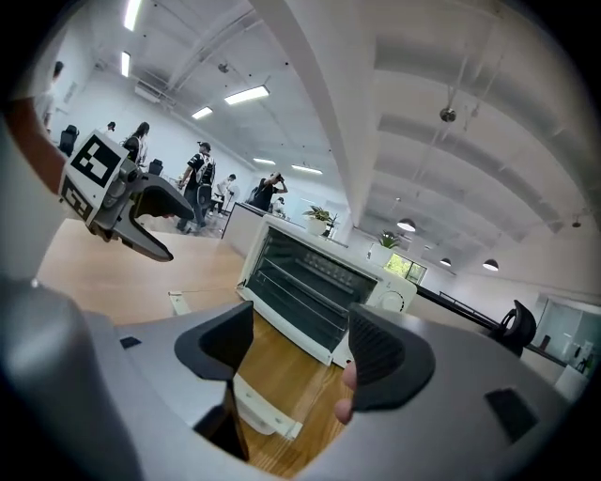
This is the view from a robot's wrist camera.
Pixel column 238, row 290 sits 1.3ft from the camera.
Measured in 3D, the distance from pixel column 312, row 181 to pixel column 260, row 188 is 10.6ft.
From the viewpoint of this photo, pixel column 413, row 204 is 12.2ft away.
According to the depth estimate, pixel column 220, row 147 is 14.2ft from the camera.
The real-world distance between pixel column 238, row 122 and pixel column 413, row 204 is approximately 20.1ft.
